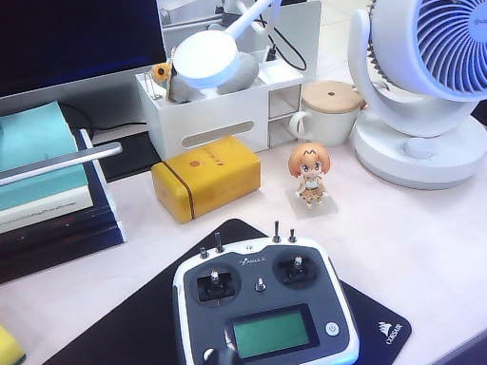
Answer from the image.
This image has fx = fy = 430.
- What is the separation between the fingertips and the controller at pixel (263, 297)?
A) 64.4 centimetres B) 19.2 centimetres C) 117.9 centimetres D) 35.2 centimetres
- D
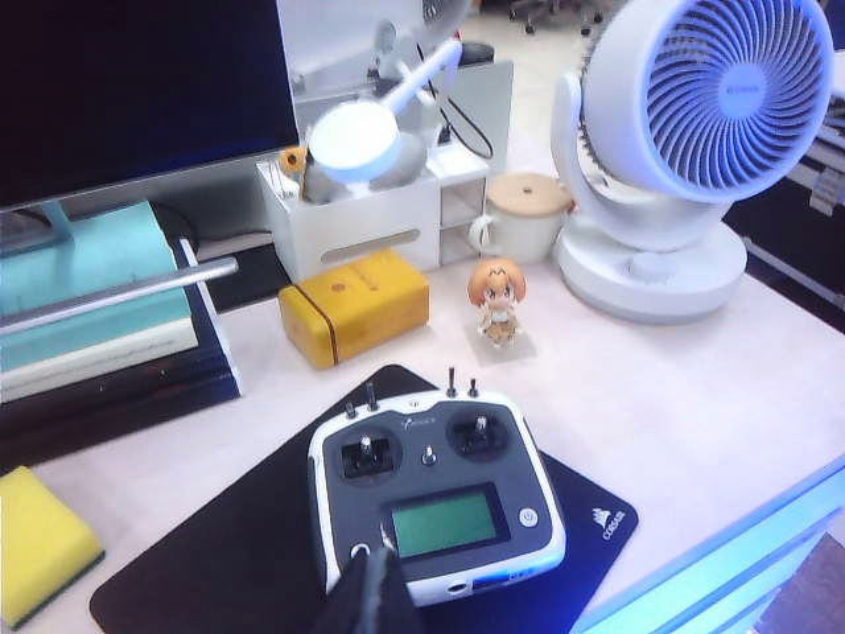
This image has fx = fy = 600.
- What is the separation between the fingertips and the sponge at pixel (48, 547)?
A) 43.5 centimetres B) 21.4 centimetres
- A
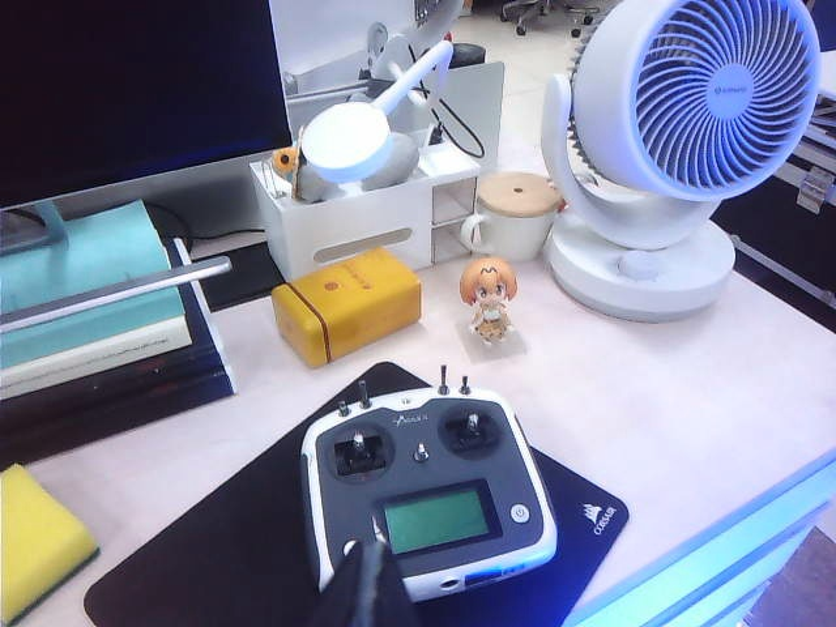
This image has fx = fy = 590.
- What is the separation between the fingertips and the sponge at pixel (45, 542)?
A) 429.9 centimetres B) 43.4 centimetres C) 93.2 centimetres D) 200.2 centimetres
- B
